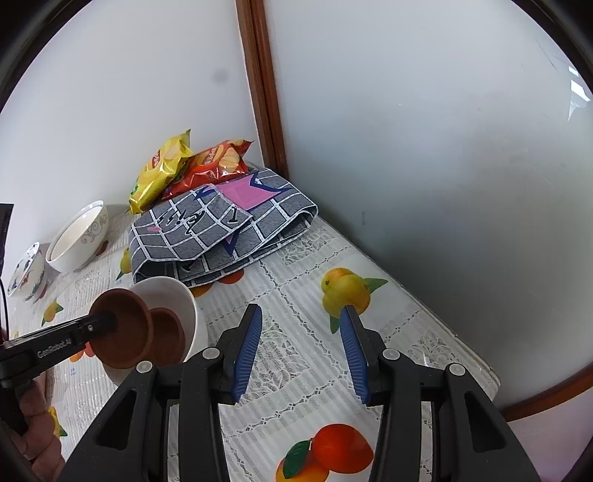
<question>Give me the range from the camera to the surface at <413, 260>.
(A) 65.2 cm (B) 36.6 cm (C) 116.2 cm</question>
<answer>(B) 36.6 cm</answer>
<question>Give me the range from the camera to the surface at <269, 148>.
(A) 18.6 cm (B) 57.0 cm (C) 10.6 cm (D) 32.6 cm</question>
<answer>(B) 57.0 cm</answer>
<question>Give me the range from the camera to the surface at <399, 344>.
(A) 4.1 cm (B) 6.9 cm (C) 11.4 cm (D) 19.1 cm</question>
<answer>(D) 19.1 cm</answer>
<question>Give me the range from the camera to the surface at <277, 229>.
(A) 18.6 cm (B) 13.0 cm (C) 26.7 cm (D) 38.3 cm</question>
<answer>(C) 26.7 cm</answer>
